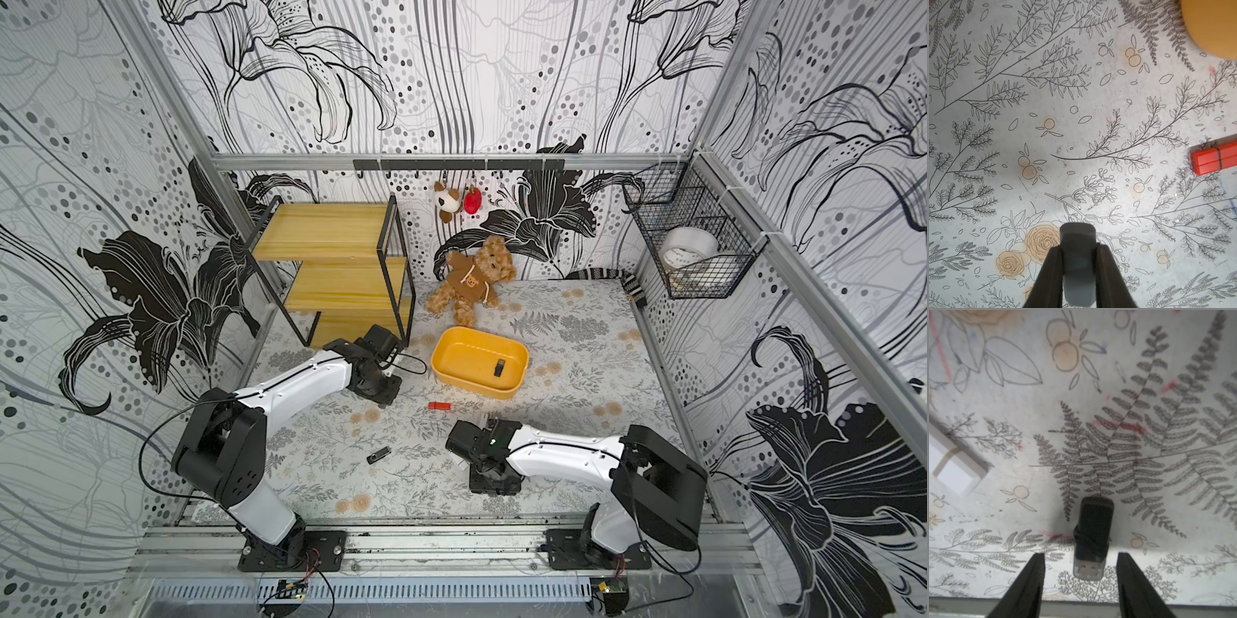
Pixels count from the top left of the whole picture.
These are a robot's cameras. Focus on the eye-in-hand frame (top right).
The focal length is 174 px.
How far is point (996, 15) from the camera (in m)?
0.125
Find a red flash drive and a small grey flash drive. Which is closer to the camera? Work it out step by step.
Red flash drive: pixel (1231, 154), depth ≈ 13.1 cm
Small grey flash drive: pixel (1077, 234), depth ≈ 8.5 cm
Depths: 8.5 < 13.1
Closer to the camera: small grey flash drive
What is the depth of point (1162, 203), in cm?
14.8
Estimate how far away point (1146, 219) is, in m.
0.151
